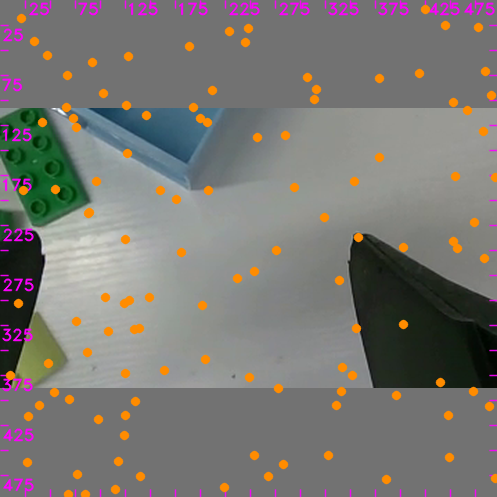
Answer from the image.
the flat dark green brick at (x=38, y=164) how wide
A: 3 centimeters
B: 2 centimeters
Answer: A
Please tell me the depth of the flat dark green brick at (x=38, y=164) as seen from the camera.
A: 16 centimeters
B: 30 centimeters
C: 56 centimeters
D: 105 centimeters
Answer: B
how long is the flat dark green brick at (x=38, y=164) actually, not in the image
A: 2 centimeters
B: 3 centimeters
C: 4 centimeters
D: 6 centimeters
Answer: D
